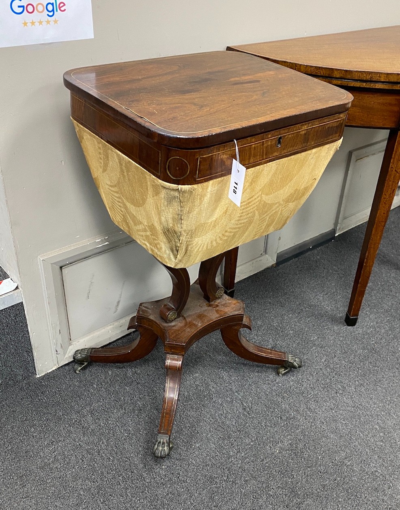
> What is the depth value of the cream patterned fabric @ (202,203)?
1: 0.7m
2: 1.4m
2
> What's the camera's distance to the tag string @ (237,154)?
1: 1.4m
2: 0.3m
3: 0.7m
1
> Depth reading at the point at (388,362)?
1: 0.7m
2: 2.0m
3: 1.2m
2
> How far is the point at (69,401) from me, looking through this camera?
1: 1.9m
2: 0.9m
1
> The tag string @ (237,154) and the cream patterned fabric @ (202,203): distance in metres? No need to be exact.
0.1m
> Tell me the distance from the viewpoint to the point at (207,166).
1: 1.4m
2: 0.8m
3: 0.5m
1
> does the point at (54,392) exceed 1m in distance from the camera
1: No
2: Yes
2
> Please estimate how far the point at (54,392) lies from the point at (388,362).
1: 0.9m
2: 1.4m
1
